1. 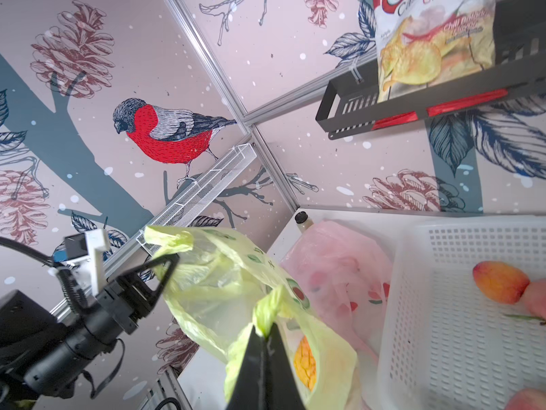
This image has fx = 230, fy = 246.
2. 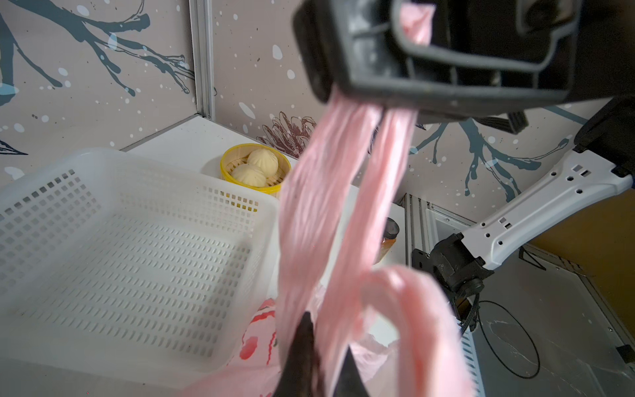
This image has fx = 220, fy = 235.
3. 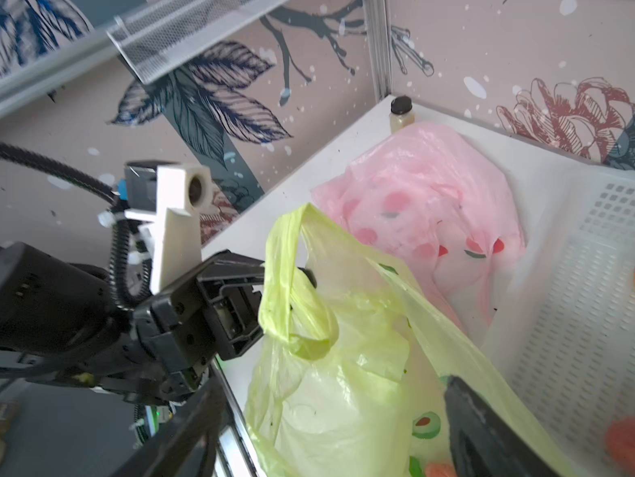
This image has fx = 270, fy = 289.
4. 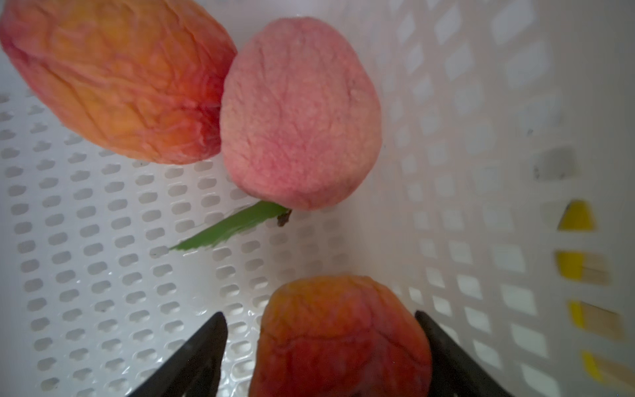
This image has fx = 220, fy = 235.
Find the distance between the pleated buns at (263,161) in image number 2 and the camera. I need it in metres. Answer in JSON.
{"answer_m": 0.537}
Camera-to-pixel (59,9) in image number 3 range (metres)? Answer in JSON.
{"answer_m": 0.401}
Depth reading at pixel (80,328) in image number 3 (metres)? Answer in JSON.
{"answer_m": 0.204}
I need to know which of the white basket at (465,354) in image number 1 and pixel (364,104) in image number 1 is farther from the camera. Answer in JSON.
{"answer": "pixel (364,104) in image number 1"}
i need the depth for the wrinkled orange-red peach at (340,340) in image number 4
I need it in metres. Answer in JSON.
{"answer_m": 0.068}
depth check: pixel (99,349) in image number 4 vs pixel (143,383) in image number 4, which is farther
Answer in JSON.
{"answer": "pixel (99,349) in image number 4"}
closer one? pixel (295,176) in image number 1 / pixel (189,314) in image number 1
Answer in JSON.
{"answer": "pixel (189,314) in image number 1"}
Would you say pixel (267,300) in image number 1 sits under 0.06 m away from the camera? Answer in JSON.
{"answer": false}
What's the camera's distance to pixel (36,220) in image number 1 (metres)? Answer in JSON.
{"answer_m": 0.526}
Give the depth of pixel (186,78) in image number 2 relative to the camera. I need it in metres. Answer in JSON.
{"answer_m": 0.690}
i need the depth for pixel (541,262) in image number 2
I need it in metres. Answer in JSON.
{"answer_m": 0.659}
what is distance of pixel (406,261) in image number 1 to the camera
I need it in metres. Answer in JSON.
{"answer_m": 0.492}
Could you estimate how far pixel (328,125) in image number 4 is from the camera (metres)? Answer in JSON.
{"answer_m": 0.068}
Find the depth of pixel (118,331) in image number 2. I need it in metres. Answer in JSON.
{"answer_m": 0.298}
